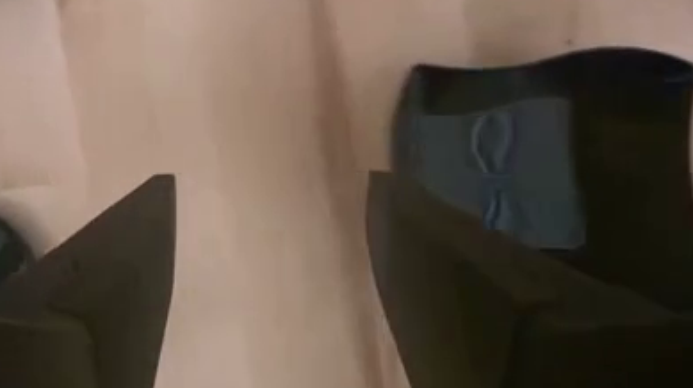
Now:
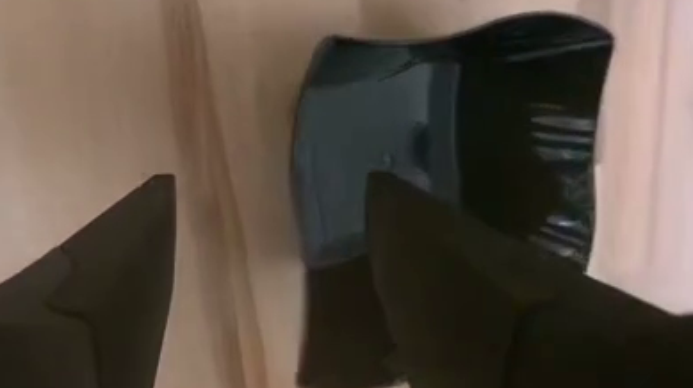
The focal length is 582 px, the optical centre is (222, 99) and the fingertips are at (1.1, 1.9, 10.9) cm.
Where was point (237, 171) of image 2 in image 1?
[366, 174]
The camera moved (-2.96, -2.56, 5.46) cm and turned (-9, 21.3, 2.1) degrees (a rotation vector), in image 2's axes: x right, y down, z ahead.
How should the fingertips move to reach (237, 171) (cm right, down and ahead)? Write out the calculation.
Same point in image 1: (366, 174)
Lens distortion: small
Corrected for the turn = (366, 174) rotated by (9, -21.3, -2.1) degrees = (147, 79)
Disparity in y = 79 − 171 = -92 px
Pixels from centre = 79 − 99 = -20 px
Depth = (focal length × move down − pixels from centre × move ahead) / disparity = (582 × (-2.56) − (-20) × 5.46) / (-92) = (-1489.92 − (-109.2)) / (-92) = -1380.72 / (-92) = 15.0 cm
Right of the camera = (x − centre x) × depth / focal length = (237 − 222) × 15.0 / 582 = 0.4 cm
Down from the camera = (y − centre y) × depth / focal length = (171 − 99) × 15.0 / 582 = 1.9 cm
Offset = (right, down, depth) − fingertips = (0.4, 1.9, 15.0) − (1.1, 1.9, 10.9) = (-0.7, 0.0, 4.1) cm
Is that point where the fingertips would close? no
